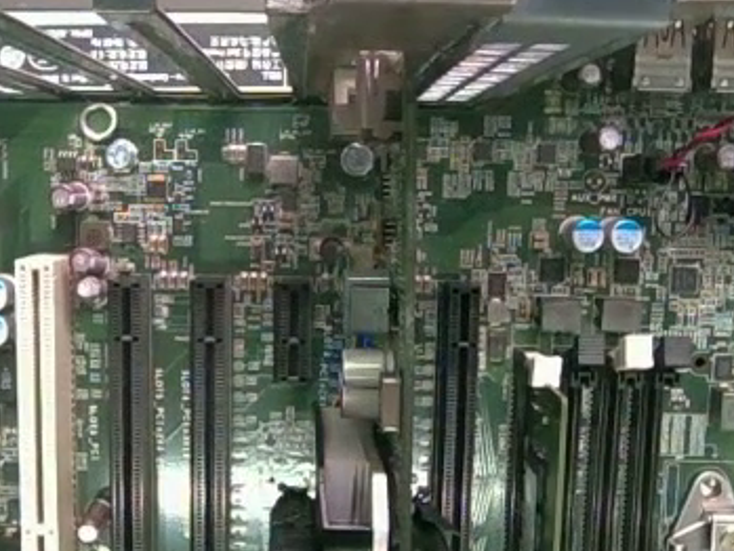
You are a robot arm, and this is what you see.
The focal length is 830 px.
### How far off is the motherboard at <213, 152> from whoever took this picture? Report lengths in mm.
Roughly 203 mm

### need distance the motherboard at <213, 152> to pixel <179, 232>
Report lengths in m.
Roughly 0.022 m

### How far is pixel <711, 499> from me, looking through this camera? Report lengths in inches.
Roughly 8.6 in

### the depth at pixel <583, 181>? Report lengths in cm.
Roughly 20.9 cm

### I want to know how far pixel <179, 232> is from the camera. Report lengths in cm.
Roughly 20.5 cm

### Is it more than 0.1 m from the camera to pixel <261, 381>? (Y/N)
Y

